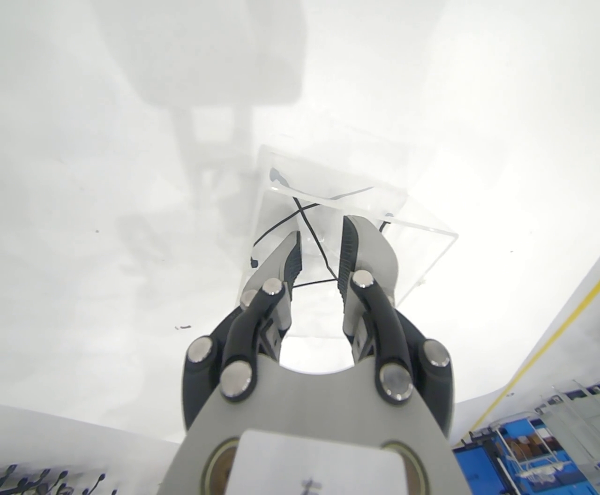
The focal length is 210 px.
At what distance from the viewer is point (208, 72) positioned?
0.284ft

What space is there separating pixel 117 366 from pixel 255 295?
0.704 feet

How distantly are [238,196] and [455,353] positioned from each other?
35.3 centimetres

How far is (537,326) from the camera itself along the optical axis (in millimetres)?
279

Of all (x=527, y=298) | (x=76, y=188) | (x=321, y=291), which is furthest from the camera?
(x=527, y=298)

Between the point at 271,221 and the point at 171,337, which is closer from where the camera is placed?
the point at 271,221

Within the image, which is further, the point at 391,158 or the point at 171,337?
the point at 171,337

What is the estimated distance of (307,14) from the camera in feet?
0.267

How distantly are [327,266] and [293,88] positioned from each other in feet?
0.375

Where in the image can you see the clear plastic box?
(421, 243)

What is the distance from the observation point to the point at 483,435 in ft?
13.575

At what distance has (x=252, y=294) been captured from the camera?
0.288 ft

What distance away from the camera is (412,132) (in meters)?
0.112

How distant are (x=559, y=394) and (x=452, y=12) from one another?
590.4 centimetres

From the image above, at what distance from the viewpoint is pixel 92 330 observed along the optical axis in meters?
0.160

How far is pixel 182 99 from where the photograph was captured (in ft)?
0.296

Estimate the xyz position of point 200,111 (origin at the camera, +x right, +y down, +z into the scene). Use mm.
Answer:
(-53, -54, 93)

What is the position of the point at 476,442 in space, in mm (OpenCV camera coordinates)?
(3164, 4239, 4179)
